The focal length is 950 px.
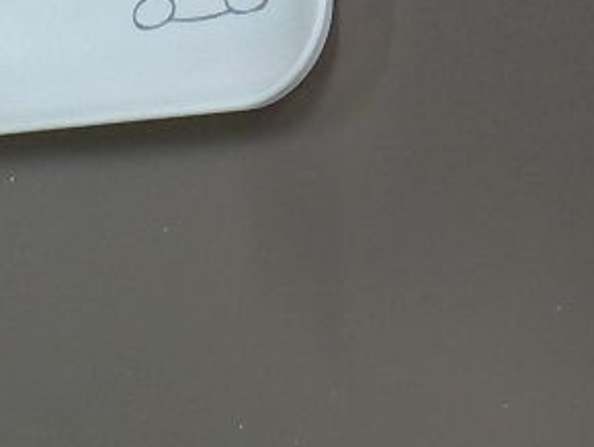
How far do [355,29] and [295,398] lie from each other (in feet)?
0.42

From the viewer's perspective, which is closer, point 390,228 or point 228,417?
point 390,228

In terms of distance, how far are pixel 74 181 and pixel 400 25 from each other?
149 mm

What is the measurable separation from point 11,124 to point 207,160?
94mm

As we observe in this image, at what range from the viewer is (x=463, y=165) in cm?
30.0

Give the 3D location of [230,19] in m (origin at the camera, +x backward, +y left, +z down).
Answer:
(-0.348, 0.023, -0.072)

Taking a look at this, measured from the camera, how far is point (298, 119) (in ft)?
1.09

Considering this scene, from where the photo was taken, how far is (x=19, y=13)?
1.326 feet

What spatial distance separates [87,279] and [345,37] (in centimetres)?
14.2

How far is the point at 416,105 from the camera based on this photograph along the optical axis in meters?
0.31

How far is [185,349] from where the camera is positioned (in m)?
0.35

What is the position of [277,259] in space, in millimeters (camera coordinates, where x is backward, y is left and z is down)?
(-335, 7, 13)

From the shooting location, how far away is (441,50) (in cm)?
30.6

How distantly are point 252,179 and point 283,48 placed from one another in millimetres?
47

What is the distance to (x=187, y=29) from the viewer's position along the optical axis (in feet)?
1.18

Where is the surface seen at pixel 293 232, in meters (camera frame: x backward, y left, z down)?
(-0.332, 0.001, 0.003)

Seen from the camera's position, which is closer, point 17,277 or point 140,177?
point 140,177

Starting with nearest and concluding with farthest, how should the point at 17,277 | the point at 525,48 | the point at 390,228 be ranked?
the point at 525,48, the point at 390,228, the point at 17,277

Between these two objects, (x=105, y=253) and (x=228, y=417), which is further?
(x=105, y=253)

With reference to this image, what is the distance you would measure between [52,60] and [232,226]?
10.9 cm

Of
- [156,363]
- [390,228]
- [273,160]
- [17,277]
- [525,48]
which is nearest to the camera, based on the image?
[525,48]

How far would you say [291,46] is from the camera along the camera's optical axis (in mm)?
330

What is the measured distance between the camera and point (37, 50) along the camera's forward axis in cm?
39.8
